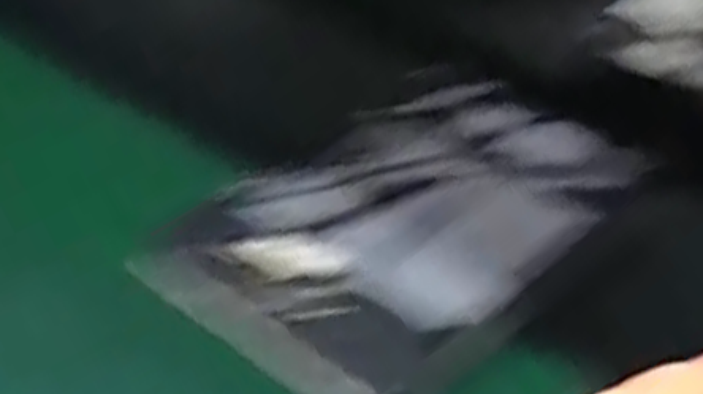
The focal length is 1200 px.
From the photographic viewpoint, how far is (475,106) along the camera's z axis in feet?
2.368

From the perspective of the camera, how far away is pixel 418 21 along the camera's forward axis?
4.531ft

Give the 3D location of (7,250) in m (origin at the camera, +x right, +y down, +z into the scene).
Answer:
(-0.219, 0.035, 0.770)

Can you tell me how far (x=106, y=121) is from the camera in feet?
2.508

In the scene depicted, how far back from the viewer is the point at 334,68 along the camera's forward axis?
140.3 centimetres

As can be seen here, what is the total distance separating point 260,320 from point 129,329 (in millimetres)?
282

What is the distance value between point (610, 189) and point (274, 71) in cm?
77.8

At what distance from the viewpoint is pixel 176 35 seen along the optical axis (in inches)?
52.53

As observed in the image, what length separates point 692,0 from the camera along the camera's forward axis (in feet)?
2.910

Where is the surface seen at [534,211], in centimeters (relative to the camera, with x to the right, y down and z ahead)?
(9.9, 0.8, 64.6)

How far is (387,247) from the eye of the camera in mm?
617

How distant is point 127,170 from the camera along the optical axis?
787mm

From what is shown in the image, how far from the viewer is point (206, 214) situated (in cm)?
62.4

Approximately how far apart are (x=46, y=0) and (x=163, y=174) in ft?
1.701

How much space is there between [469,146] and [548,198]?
0.057 meters

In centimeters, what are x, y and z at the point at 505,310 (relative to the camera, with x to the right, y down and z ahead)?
(7.5, 5.6, 58.1)

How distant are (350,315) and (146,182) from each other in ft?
0.935

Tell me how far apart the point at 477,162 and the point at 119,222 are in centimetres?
25.8
